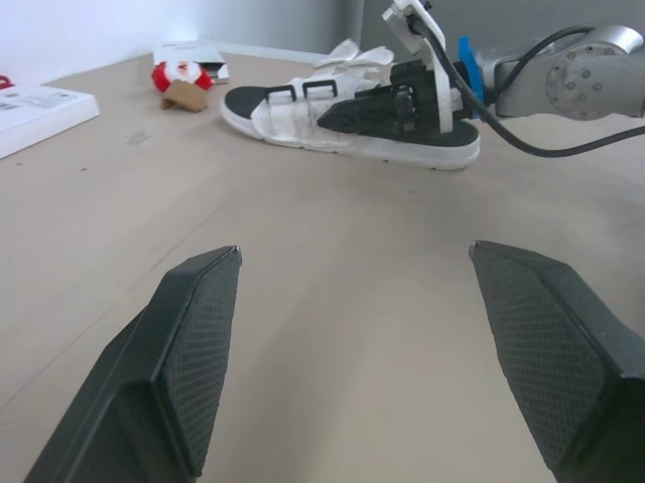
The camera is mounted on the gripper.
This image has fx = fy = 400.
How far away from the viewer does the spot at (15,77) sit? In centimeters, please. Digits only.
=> 49.7
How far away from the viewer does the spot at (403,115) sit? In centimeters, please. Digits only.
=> 32.9
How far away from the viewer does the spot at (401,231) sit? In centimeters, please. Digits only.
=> 29.0
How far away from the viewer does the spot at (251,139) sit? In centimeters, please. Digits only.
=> 43.3
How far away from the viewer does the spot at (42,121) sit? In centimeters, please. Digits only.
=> 39.6
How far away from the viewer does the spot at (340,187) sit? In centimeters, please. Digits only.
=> 34.6
